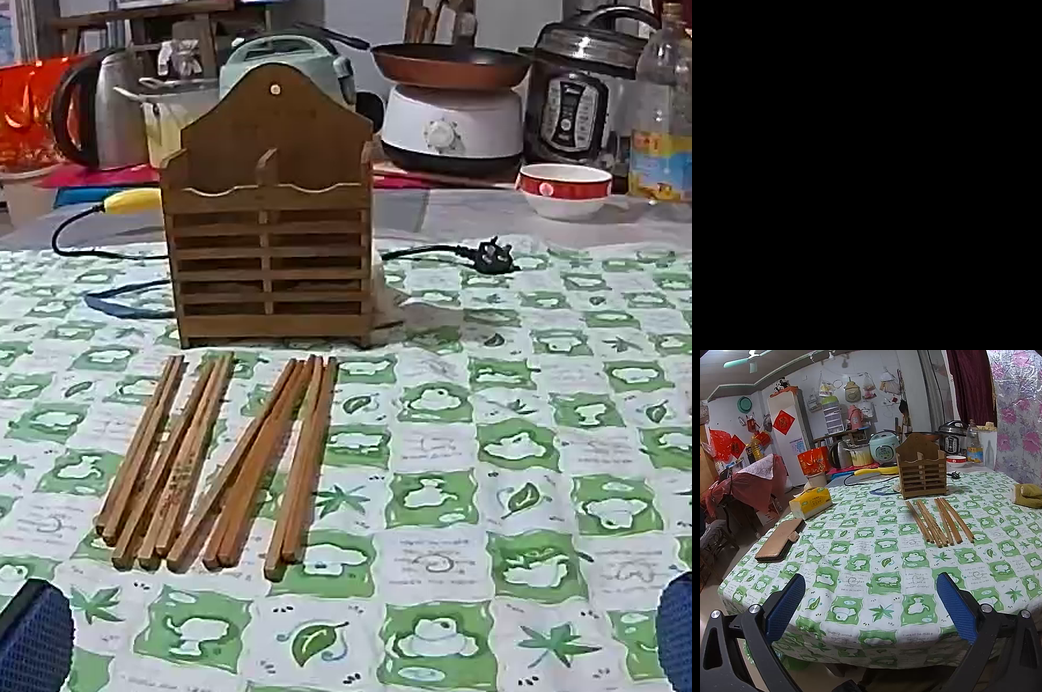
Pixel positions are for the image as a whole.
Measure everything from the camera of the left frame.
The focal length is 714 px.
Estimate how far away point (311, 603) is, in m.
0.280
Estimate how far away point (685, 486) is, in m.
0.341
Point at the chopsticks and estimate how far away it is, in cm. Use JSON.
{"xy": [259, 473], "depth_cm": 35.8}
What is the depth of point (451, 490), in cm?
34.6
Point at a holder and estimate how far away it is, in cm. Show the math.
Pixel: (268, 231)
Endpoints: (162, 214), (371, 201)
Apparent size = √((371 - 162)² + (214 - 201)²) = 209 px
Physical size ≈ 14.5 cm
Distance from the camera = focal length × physical size / apparent size = 714 × 14.5 / 209 = 49.5 cm
